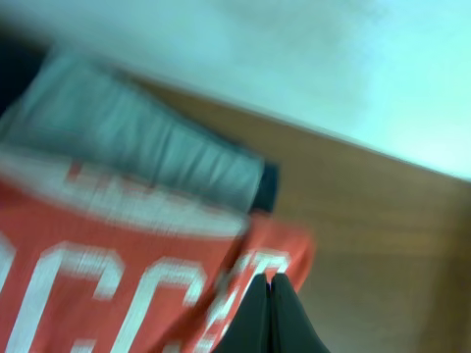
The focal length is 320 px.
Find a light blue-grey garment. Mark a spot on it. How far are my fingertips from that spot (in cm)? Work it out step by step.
Where the fingertips would meet: pixel (269, 289), depth ~ 9.5 cm
Light blue-grey garment: pixel (83, 117), depth ~ 16.6 cm
Forward = object depth - fingertip depth = 16.6 - 9.5 = 7.1 cm
Right of the fingertips ~ -9.8 cm
Down from the fingertips ~ -6.5 cm
Total distance = sqrt(forward**2 + right**2 + down**2) = sqrt(7.1**2 + (-9.8)**2 + (-6.5)**2) = 13.7 cm
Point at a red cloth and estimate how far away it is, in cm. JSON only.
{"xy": [108, 268], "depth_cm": 13.8}
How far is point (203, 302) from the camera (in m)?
0.156
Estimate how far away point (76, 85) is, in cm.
16.7
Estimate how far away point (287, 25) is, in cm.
22.7
